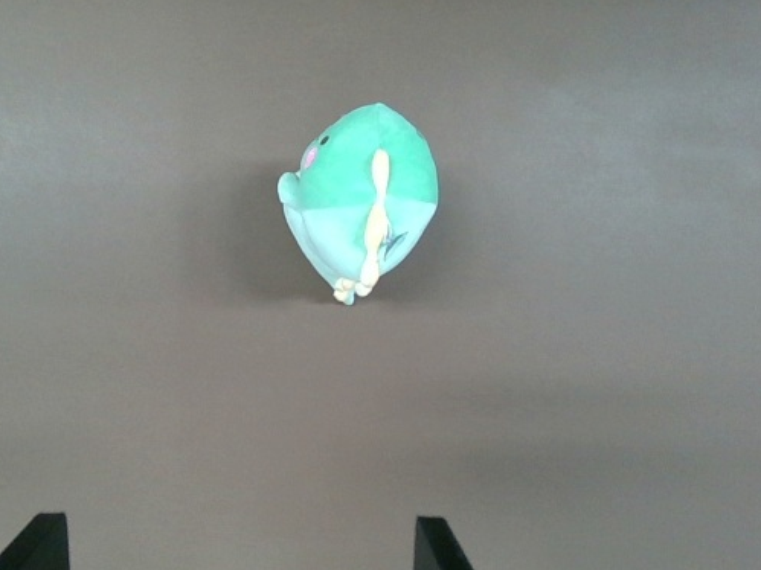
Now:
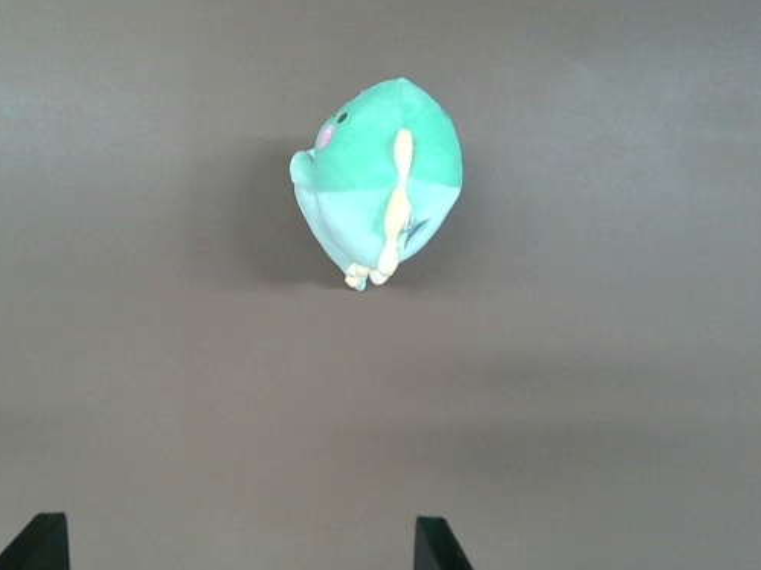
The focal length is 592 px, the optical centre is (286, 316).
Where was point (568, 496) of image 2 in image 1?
[556, 501]
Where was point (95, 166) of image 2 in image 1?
[94, 190]
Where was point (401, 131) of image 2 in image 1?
[378, 152]
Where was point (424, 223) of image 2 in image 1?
[402, 236]
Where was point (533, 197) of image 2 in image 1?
[511, 212]
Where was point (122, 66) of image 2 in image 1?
[120, 96]
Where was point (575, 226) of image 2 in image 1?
[553, 239]
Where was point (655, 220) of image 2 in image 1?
[629, 232]
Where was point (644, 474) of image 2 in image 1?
[629, 479]
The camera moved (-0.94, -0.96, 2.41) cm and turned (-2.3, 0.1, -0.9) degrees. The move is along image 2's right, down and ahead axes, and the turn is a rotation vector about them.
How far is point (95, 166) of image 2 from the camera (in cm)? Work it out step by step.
In image 1: (94, 190)
Lens distortion: small
Corrected for the turn = (94, 190) rotated by (2.3, -0.1, 0.9) degrees = (93, 162)
Disparity in y = 162 − 166 = -4 px, too small to triangulate
Depth by eye ≈ 55.1 cm
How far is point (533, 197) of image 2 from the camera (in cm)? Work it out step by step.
In image 1: (511, 212)
Lens distortion: small
Corrected for the turn = (511, 212) rotated by (2.3, -0.1, 0.9) degrees = (513, 191)
Disparity in x = 513 − 533 = -20 px
Pixels from centre = 513 − 286 = 227 px
Depth = (focal length × move right − pixels from centre × move ahead) / disparity = (592 × (-0.94) − 227 × 2.41) / (-20) = (-556.48 − 547.07) / (-20) = -1103.55 / (-20) = 55.2 cm
